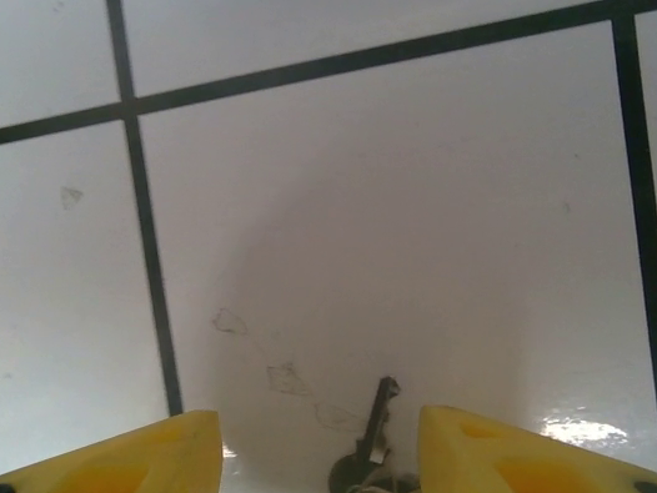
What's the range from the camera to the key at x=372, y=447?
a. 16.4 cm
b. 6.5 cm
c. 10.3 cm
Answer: c.
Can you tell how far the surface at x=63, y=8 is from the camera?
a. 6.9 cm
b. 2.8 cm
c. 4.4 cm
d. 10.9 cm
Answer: d.
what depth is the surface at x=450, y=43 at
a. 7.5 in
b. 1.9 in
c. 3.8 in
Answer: c.
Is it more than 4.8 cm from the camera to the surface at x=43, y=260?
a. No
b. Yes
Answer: b.
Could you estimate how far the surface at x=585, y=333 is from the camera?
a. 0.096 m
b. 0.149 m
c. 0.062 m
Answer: a.
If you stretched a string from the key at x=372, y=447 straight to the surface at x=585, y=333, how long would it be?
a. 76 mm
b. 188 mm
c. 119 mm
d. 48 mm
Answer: d.
